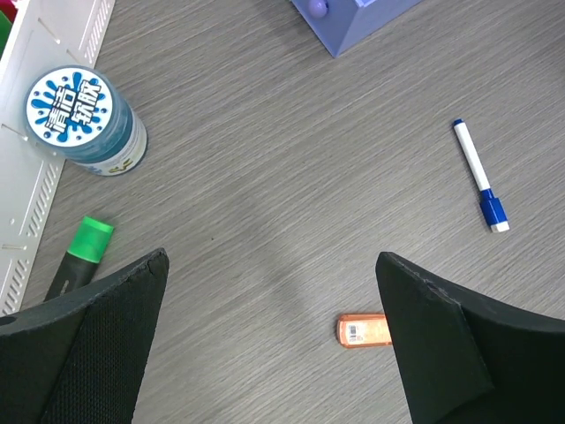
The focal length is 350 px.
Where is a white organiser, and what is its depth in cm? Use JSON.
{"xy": [56, 33], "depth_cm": 26.0}
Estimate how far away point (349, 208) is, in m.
0.315
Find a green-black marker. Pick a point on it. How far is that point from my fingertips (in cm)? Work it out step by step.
Where the fingertips would meet: at (275, 256), depth ≈ 14.9 cm
Green-black marker: at (85, 252), depth ≈ 27.7 cm
Ahead = object depth − fingertip depth = 27.7 − 14.9 = 12.8 cm
Right of the fingertips ≈ -15.6 cm
Down from the fingertips ≈ 1.3 cm
Straight-line distance = √(ahead² + right² + down²) = √(12.8² + (-15.6)² + 1.3²) = 20.2 cm
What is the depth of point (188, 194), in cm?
30.6
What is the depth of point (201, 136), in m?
0.315
